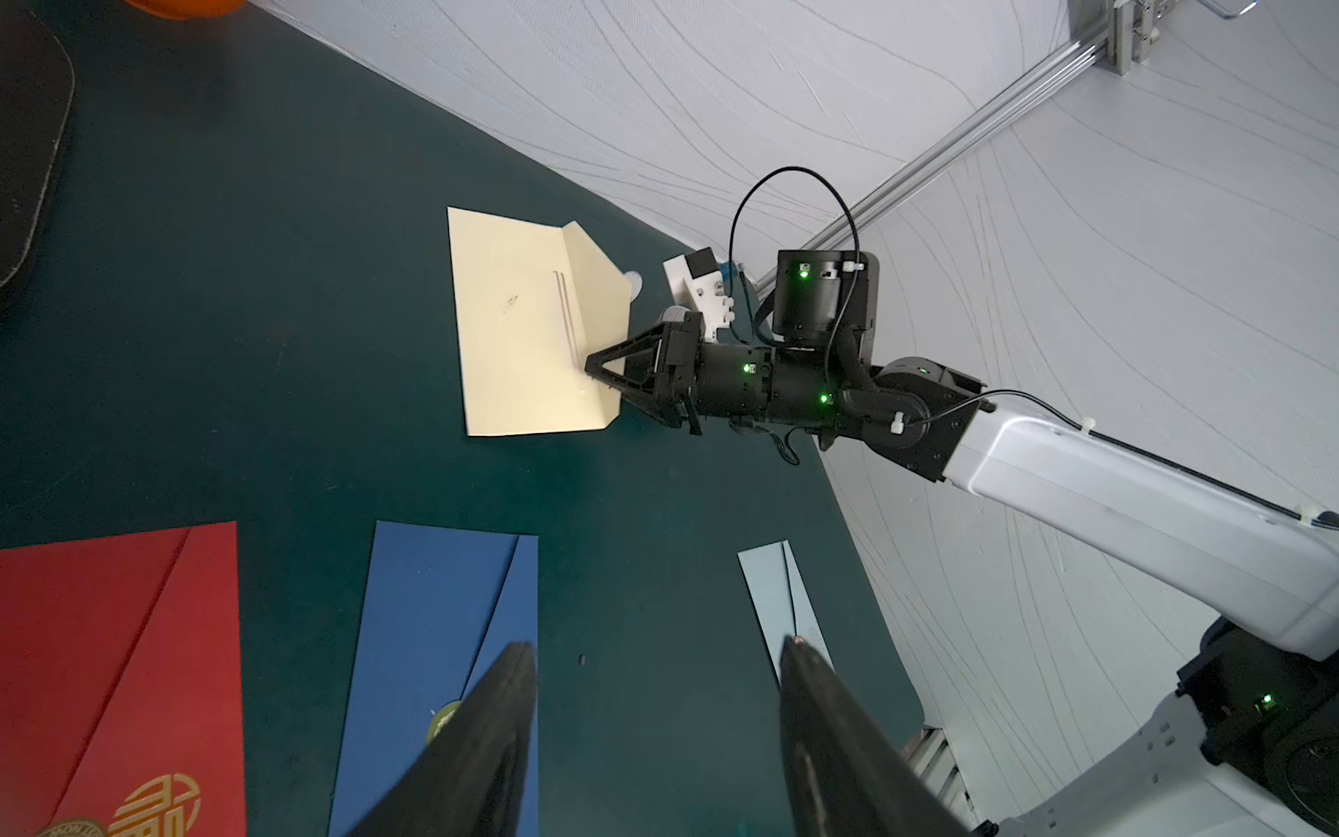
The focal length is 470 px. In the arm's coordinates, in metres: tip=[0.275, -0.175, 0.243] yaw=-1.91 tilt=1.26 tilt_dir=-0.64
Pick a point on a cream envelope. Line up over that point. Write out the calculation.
Cream envelope: at (541, 289)
Going straight down, the gripper lands at: (336, 749)
Offset right in the picture ≈ 0.045 m
Offset up in the picture ≈ 0.356 m
Picture right, in the arm's axes = (cos(yaw), sin(yaw)) = (cos(-1.91), sin(-1.91)) = (-0.333, -0.943)
Picture up, in the arm's axes = (-sin(yaw), cos(yaw)) = (0.943, -0.333)
Move = offset right · picture right + offset up · picture up = 0.045 · (-0.333, -0.943) + 0.356 · (0.943, -0.333) = (0.321, -0.161) m
Goal = tip + move = (0.275, -0.175) + (0.321, -0.161) = (0.596, -0.336) m
Length of the move = √(0.321² + (-0.161)²) = 0.359 m
Lined up before moving (within 0.02 m)? 0.359 ≥ 0.02, so no
